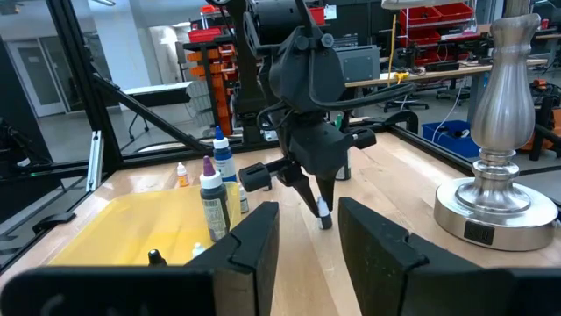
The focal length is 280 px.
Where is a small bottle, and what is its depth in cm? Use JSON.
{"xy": [213, 188], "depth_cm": 35.3}
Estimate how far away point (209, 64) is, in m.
2.444
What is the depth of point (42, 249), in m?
0.431
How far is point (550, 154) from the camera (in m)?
2.419
